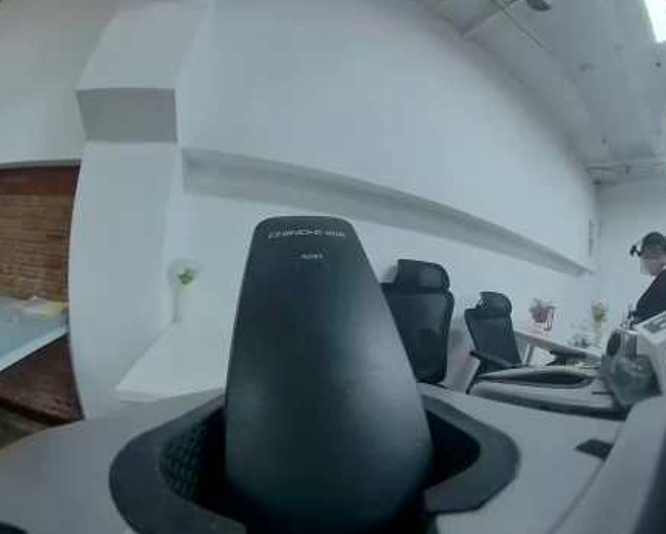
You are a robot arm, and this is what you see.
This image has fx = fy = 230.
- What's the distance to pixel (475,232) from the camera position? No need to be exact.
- 1.6 metres.
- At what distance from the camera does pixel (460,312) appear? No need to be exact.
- 1.6 metres.
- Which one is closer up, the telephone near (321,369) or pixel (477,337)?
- The telephone near (321,369).
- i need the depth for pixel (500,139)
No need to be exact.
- 1.4 metres.
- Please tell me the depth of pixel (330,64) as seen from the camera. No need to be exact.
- 0.9 metres.
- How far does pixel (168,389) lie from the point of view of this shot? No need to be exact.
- 0.4 metres.
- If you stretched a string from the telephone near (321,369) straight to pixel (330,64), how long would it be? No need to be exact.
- 1.3 metres.
